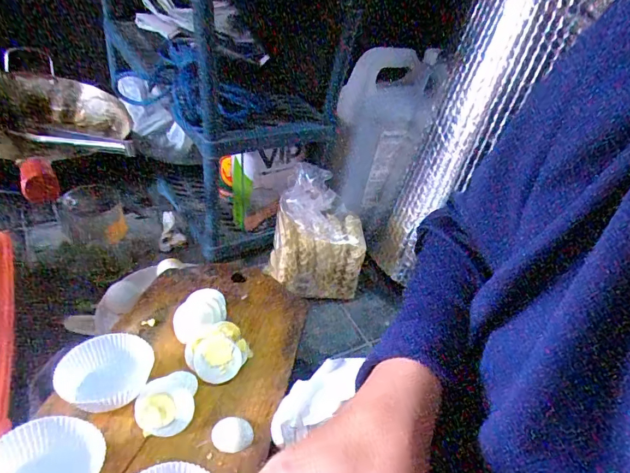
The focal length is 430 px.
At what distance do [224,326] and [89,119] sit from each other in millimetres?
643

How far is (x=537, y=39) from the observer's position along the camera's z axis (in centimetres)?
48.0

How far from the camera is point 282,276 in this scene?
62.2cm

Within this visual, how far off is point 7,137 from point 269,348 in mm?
649

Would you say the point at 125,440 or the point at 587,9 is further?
the point at 587,9

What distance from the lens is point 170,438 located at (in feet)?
1.06

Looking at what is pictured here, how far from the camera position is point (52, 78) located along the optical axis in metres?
0.82

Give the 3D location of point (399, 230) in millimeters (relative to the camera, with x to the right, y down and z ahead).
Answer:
(130, -10, 650)

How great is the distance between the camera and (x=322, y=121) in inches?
25.34

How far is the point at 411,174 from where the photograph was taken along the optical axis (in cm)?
62.3

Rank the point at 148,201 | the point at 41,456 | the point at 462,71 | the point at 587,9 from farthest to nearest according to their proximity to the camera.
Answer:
the point at 148,201 → the point at 462,71 → the point at 587,9 → the point at 41,456

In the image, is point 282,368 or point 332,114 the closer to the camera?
point 282,368

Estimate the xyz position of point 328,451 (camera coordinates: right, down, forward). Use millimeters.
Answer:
(7, 104, 205)

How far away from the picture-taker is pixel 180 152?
31.00 inches

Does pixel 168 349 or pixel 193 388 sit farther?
pixel 168 349

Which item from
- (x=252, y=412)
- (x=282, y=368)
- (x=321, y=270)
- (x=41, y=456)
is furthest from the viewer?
(x=321, y=270)

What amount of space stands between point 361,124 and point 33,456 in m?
0.55

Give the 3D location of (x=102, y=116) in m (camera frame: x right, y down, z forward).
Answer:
(-0.411, -0.233, 0.822)

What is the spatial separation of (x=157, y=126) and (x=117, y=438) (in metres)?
0.54

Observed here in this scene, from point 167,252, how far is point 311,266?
0.816 ft

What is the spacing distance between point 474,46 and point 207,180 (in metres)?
0.46

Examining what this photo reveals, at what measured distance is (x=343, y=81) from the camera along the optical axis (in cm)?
64.0

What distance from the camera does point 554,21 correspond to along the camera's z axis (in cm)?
46.9
